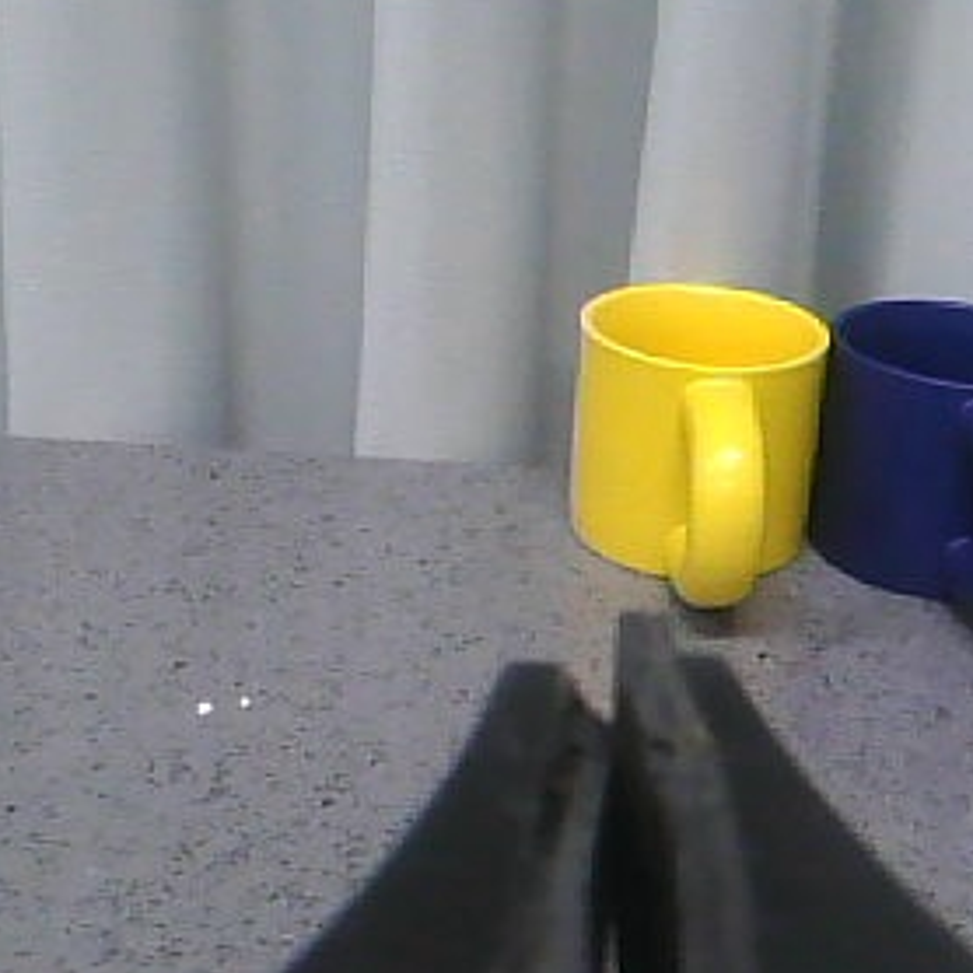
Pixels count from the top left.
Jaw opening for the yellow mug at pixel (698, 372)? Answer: roughly 8.5 centimetres
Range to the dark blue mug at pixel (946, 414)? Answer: roughly 57.2 centimetres
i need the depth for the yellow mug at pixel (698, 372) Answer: roughly 57.2 centimetres
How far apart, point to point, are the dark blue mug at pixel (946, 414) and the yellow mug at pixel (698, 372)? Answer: roughly 8.4 centimetres
